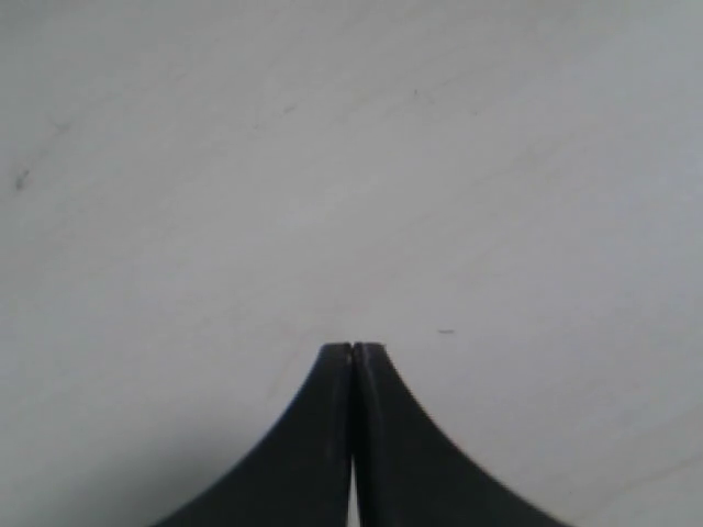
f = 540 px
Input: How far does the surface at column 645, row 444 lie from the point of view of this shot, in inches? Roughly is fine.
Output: Approx. 5 in.
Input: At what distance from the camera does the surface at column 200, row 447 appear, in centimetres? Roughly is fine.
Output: Approx. 15 cm.
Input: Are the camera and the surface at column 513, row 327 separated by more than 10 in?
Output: No.
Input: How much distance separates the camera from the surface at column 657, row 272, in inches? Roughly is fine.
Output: Approx. 6 in.
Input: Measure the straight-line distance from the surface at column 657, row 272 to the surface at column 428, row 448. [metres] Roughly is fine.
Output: Approx. 0.10 m.
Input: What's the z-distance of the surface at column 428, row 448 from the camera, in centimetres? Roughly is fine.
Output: Approx. 8 cm.
